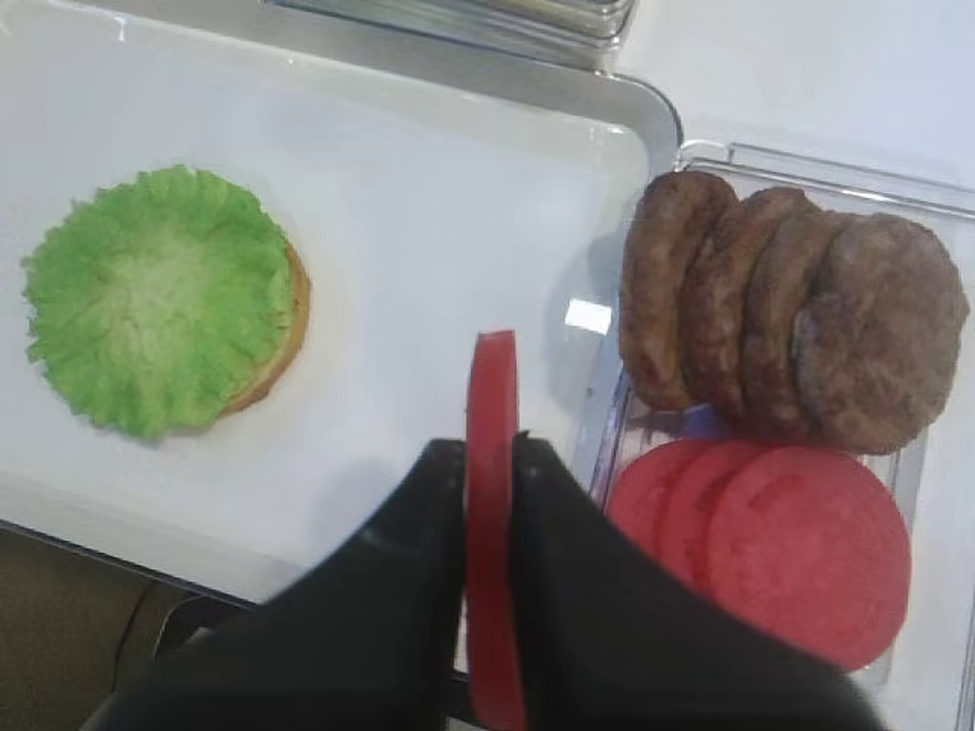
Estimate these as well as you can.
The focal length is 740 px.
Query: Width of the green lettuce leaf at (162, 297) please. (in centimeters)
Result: 11.4 cm
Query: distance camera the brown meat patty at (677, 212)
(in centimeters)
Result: 25.6 cm
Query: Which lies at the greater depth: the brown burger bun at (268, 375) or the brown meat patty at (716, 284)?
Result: The brown burger bun
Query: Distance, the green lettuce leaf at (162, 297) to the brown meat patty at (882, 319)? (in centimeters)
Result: 28.8 cm
